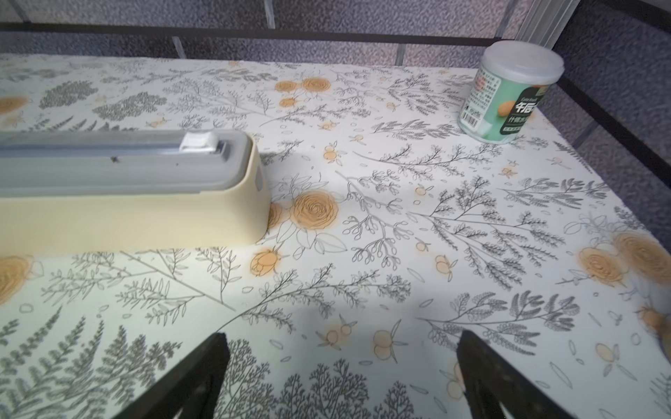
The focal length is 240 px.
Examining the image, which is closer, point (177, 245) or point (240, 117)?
point (177, 245)

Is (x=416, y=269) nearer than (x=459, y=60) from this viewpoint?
Yes

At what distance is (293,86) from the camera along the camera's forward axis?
323 millimetres

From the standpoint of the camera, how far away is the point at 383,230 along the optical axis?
0.191m

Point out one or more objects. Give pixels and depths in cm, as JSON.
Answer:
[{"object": "white-lidded green jar", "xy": [508, 91], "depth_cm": 22.3}]

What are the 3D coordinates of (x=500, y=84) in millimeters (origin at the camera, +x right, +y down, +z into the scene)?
(154, -112, 223)

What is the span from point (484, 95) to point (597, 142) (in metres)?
0.165

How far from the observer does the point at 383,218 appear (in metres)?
0.197

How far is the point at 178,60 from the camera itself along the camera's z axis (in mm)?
358

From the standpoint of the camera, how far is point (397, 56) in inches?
15.93

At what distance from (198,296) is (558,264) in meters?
0.261

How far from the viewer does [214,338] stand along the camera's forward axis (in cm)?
8.6

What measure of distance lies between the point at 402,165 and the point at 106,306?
25.0cm

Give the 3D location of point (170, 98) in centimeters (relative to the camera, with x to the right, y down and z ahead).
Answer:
(-21.2, -13.2, 29.4)

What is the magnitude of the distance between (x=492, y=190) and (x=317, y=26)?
34.5cm

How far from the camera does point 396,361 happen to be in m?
0.137

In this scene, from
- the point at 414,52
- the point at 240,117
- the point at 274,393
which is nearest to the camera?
the point at 274,393

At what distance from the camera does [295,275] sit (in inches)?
6.51
